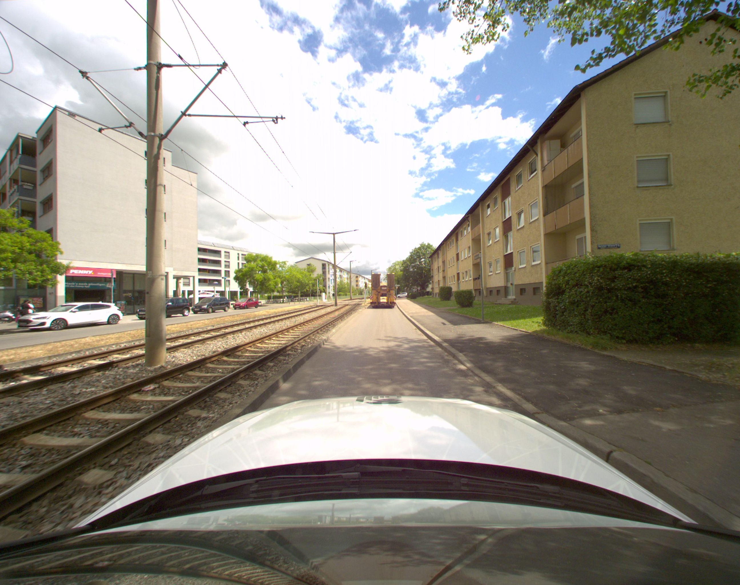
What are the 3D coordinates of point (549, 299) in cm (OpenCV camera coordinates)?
(509, 24, 810)

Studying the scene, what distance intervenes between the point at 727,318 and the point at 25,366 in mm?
15642

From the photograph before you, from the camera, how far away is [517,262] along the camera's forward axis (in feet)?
66.2

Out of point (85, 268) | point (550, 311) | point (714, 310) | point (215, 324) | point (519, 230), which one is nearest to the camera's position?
point (714, 310)

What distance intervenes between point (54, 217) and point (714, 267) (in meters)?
36.9

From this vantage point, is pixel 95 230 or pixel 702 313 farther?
pixel 95 230

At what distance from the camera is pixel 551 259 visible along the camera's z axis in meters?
15.9

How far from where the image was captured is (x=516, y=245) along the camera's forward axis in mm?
20163

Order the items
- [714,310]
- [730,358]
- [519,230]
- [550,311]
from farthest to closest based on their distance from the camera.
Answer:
1. [519,230]
2. [550,311]
3. [714,310]
4. [730,358]

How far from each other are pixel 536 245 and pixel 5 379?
21.9 m

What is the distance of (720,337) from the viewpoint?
5995mm

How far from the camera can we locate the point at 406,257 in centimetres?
7072

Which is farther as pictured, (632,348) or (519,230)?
(519,230)

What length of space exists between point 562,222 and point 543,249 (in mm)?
2162

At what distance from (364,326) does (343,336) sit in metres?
2.89

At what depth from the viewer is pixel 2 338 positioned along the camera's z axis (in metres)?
12.3

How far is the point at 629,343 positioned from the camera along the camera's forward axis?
6.06 metres

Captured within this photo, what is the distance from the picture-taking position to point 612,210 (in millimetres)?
12122

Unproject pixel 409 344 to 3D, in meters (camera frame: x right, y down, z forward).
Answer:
(0.99, 1.53, 7.98)

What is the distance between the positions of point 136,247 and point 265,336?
81.1 feet

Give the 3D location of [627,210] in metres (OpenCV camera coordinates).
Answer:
(11.04, -3.47, 12.11)

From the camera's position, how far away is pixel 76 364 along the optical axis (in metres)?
7.03

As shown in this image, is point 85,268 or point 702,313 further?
point 85,268
